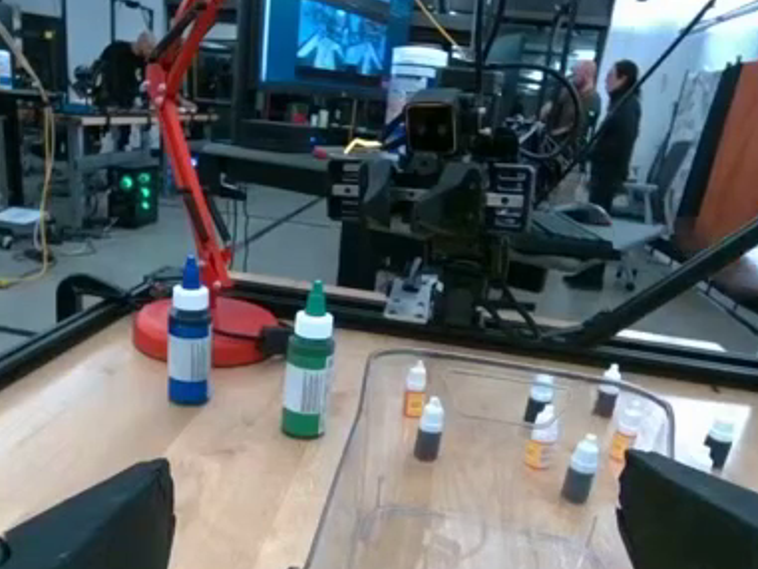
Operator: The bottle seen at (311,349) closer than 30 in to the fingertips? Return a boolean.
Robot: true
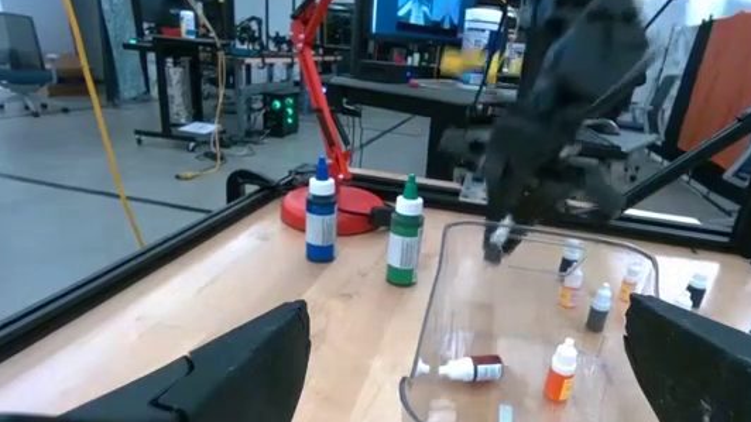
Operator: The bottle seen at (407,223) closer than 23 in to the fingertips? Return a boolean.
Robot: true
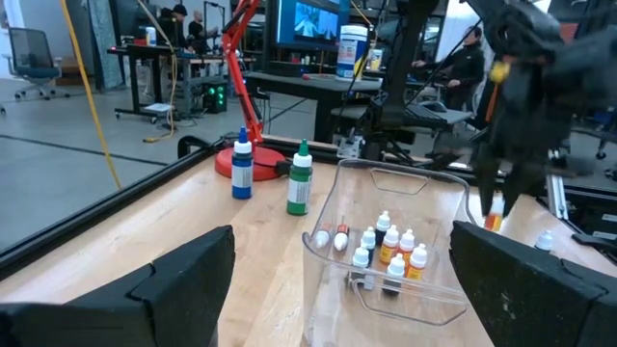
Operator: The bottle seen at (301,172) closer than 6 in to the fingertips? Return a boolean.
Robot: false
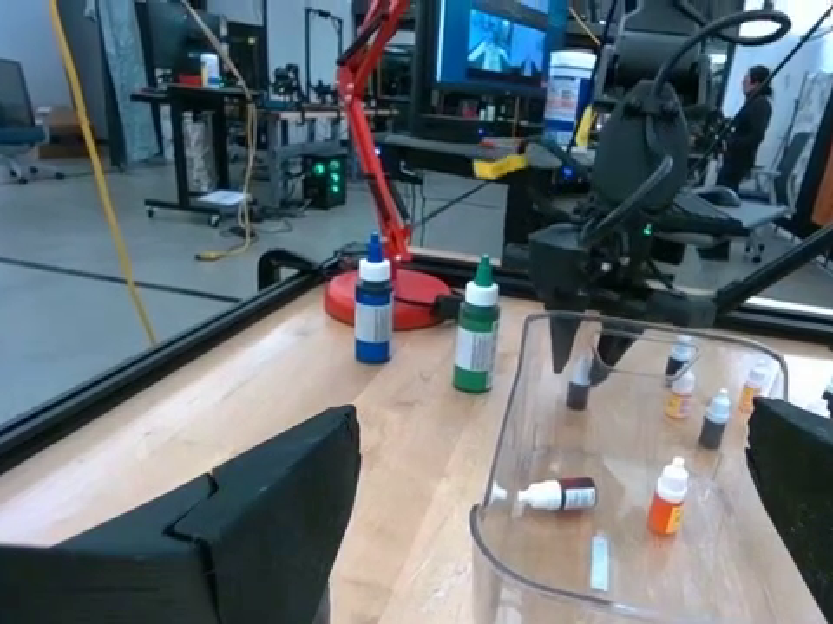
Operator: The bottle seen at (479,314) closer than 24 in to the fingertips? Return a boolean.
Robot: true
